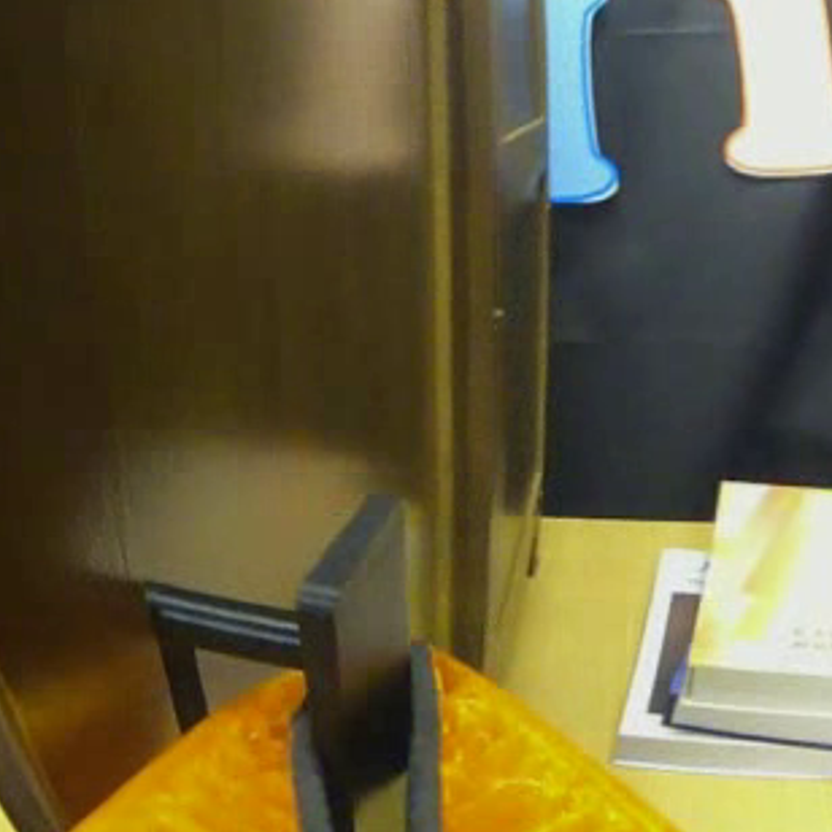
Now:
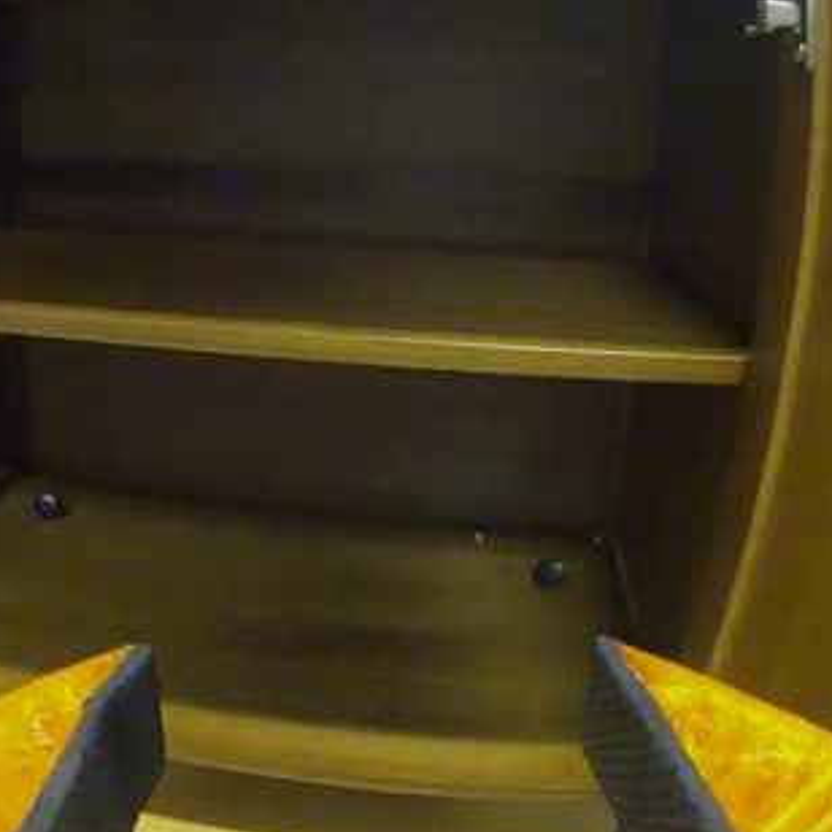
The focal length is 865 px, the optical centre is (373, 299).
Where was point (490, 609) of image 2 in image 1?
hidden
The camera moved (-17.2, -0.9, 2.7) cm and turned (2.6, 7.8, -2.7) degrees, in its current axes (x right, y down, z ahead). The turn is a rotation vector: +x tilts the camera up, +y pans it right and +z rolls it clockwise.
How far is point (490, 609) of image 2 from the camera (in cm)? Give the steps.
Same point in image 1: hidden, so can't triangulate
Depth by eye ≈ 58.5 cm
